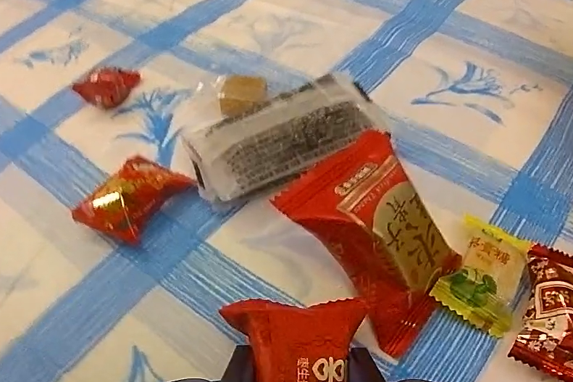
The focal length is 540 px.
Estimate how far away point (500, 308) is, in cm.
18.0
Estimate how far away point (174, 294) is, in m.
0.199
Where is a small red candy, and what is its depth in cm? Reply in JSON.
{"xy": [122, 204], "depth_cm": 20.6}
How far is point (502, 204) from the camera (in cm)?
22.0
